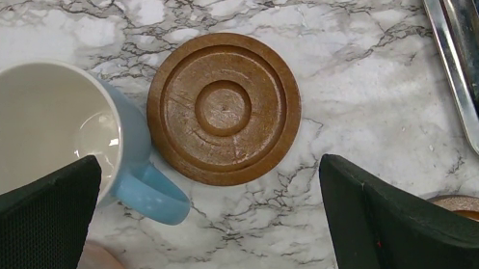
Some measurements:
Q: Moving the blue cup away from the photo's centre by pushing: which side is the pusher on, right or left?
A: right
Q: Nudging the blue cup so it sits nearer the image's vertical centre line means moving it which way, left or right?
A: right
